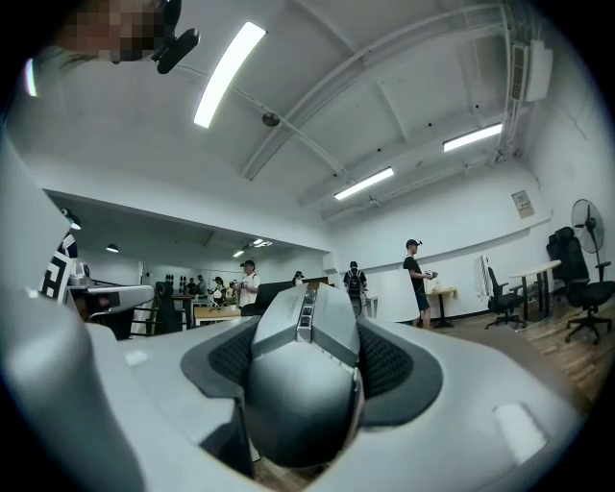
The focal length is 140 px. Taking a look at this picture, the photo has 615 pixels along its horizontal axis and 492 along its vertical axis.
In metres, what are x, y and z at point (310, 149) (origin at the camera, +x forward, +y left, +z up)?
(2.471, -0.071, 1.839)

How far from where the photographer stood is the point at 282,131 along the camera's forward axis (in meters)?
2.037

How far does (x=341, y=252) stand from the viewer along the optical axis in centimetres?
447.7

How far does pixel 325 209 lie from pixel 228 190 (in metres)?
2.865

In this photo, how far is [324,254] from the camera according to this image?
4.721 meters

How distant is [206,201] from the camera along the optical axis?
217.6cm

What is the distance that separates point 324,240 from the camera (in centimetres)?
441.9

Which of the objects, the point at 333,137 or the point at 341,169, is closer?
the point at 333,137

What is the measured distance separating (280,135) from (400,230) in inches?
135.60

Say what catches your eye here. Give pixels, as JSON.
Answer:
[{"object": "mouse", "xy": [303, 375]}]

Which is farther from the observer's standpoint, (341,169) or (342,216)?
(342,216)

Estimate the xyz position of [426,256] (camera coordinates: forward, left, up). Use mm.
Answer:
(2839, -2788, -242)

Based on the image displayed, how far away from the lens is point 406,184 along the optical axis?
2.902 metres

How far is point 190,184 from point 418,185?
15.937ft

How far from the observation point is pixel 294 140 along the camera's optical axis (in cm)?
223.9

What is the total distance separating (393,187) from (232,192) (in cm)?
368.5

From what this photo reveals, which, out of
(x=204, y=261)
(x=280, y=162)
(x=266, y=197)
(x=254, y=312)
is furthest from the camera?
(x=204, y=261)

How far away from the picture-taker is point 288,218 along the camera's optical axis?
11.618ft
